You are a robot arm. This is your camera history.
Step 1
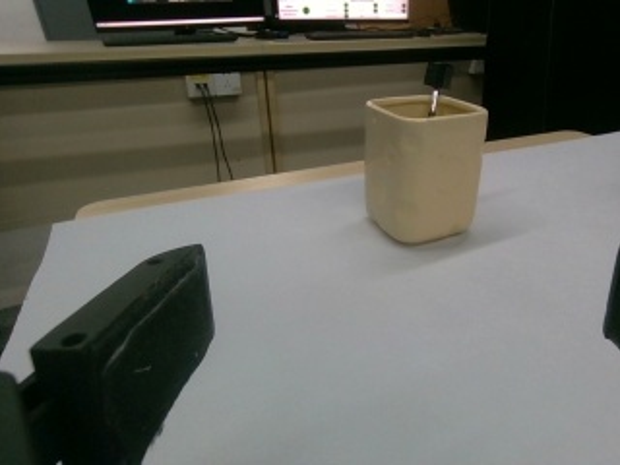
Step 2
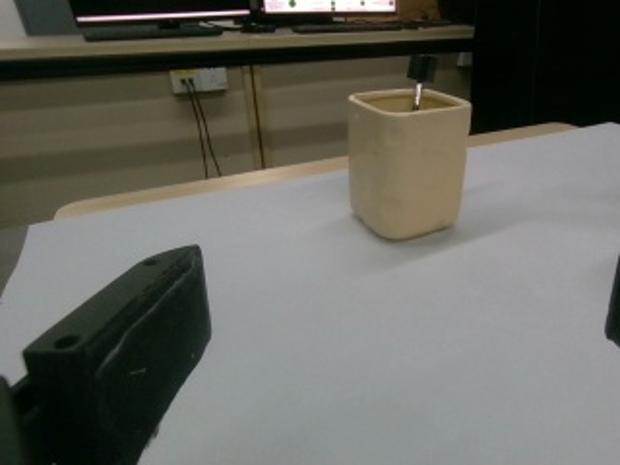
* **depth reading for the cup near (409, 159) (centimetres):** 31.6
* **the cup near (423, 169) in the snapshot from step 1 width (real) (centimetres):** 9.7
